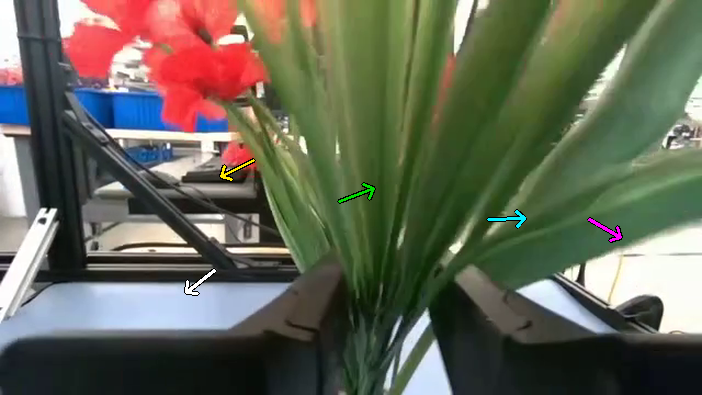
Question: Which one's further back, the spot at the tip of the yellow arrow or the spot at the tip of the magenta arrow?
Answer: spot at the tip of the yellow arrow

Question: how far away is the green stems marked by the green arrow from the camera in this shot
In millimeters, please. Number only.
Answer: 80

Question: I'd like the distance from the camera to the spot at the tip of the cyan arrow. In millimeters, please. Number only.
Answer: 85

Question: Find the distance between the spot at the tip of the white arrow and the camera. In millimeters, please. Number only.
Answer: 476

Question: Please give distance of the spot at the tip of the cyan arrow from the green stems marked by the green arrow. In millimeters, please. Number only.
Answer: 38

